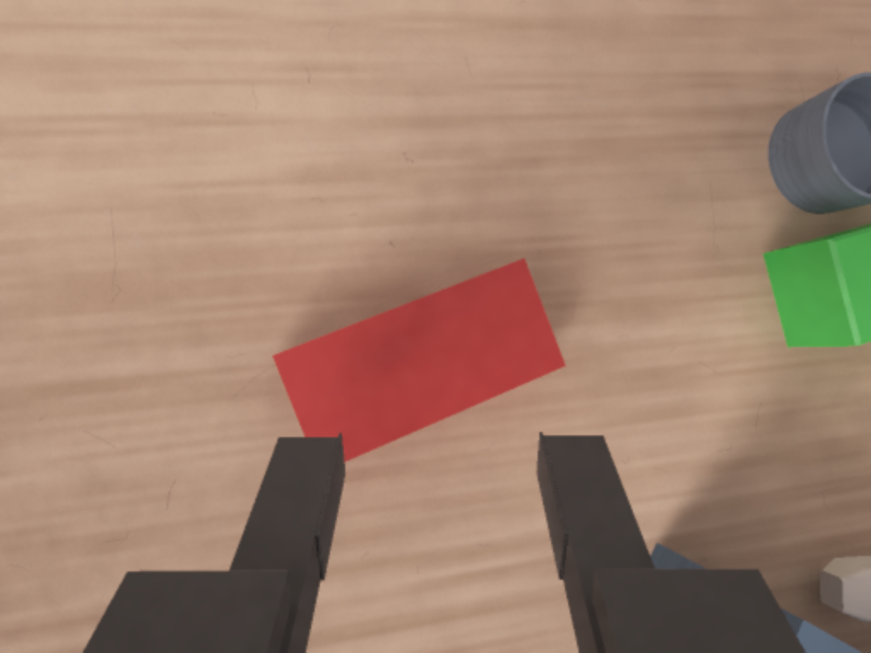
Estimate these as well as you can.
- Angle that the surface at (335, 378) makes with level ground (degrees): 0
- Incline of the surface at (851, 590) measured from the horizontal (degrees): 23
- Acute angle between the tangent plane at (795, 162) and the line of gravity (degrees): 2
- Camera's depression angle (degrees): 78
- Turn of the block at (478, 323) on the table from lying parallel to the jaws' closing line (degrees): 21
